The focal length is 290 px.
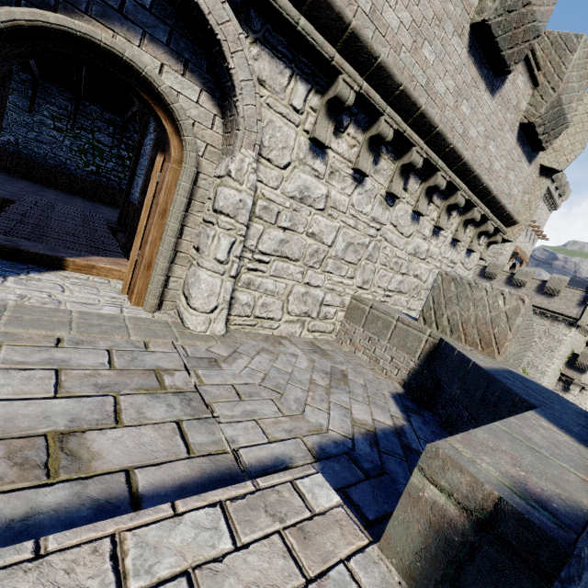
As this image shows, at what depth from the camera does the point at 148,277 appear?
13.5ft

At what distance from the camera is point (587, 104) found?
774 centimetres

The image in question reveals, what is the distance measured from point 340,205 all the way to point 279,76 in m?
2.05

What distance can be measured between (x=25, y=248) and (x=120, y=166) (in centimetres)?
1666

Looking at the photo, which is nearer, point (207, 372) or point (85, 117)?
point (207, 372)

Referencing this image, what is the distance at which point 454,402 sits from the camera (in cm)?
394

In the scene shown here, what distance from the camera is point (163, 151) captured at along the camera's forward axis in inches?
162

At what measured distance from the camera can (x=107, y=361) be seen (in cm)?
274

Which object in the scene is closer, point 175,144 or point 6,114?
point 175,144

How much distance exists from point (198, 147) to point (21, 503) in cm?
383

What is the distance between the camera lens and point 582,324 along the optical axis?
1144 inches

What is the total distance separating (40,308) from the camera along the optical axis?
124 inches

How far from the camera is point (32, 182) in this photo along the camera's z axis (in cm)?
1488

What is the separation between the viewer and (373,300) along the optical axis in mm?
6188

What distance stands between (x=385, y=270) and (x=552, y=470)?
17.5ft

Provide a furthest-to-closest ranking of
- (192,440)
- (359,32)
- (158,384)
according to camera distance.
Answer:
(359,32), (158,384), (192,440)

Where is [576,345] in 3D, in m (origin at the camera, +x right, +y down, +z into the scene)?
(31.50, 5.79, 32.78)

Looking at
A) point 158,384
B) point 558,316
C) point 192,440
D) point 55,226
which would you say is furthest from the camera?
point 558,316

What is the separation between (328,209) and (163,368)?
3502 mm

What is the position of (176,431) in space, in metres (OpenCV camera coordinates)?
(-0.88, 1.03, 2.21)

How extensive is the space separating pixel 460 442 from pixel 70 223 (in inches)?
349

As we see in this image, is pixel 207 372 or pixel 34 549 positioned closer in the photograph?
pixel 34 549

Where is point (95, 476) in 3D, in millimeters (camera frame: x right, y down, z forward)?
(-1125, 1032, 1663)
